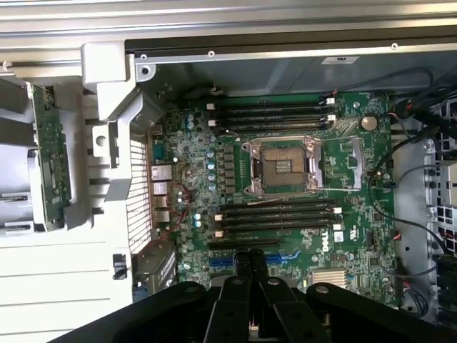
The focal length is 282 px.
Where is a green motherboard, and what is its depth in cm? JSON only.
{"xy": [356, 213], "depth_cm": 36.1}
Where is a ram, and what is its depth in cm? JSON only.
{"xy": [275, 120], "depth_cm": 35.7}
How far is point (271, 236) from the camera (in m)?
0.361
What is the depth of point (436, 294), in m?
0.350
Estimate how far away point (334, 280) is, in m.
0.357
